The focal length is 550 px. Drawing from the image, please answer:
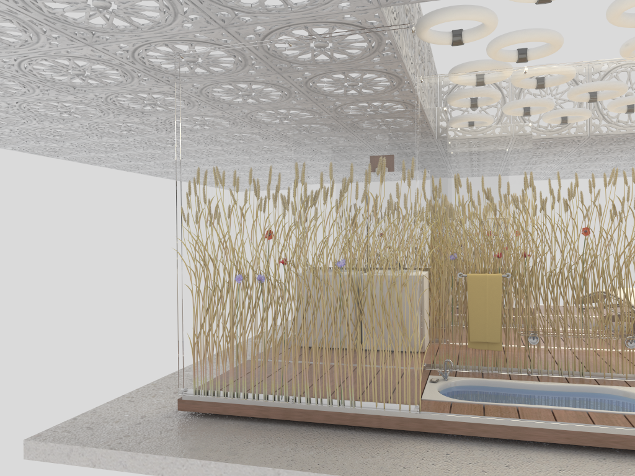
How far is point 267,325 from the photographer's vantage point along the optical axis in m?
3.96

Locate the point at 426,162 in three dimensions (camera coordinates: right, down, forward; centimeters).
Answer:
(97, -67, 487)

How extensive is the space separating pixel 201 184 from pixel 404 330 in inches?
71.8

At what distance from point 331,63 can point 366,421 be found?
2488 mm

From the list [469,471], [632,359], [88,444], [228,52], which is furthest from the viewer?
[632,359]

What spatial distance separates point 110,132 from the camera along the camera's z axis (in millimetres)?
8253

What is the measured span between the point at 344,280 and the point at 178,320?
1333mm

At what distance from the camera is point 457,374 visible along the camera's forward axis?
185 inches

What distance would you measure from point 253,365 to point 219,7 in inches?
100

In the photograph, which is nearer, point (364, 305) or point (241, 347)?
point (364, 305)

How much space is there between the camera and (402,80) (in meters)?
3.68

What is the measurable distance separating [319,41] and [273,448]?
2.76 metres

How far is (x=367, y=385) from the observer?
12.3 feet

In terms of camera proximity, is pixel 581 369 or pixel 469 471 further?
pixel 581 369

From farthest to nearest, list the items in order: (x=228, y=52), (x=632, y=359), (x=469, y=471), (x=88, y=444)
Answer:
(x=632, y=359) > (x=228, y=52) > (x=88, y=444) > (x=469, y=471)

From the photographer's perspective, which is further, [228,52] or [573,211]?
[573,211]

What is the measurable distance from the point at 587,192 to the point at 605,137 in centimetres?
46

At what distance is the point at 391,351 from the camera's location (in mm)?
3709

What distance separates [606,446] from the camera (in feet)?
11.0

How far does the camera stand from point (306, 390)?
153 inches

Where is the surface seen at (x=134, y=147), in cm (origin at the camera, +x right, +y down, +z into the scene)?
(-318, -158, 955)

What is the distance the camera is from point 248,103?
399 cm

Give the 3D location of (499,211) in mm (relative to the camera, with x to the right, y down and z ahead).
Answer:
(1556, -231, 4701)
